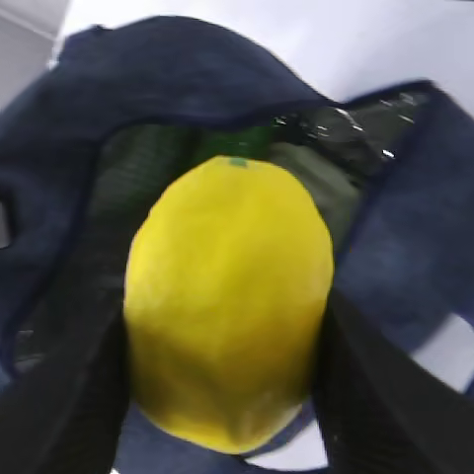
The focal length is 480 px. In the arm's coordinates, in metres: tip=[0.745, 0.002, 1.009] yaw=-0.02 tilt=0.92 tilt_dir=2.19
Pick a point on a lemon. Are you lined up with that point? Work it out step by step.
Lemon: at (229, 297)
Going straight down, the gripper lands at: (443, 336)
Offset right in the image ~ 0.021 m (as if seen from straight overhead; perspective puts the point's pixel left of the landing spot)
Offset up in the image ~ 0.002 m
Image right, in the arm's axes = (cos(yaw), sin(yaw)) = (cos(-0.02), sin(-0.02)) = (1.000, -0.020)
Image up, in the arm's axes = (-sin(yaw), cos(yaw)) = (0.020, 1.000)
Move = offset right * image right + offset up * image up = 0.021 * (1.000, -0.020) + 0.002 * (0.020, 1.000) = (0.021, 0.002) m
New position = tip + move = (0.745, 0.002) + (0.021, 0.002) = (0.766, 0.004) m
Distance to move = sqrt(0.021**2 + 0.002**2) = 0.021 m
Lined up (within 0.02 m)? 0.021 >= 0.02, so no
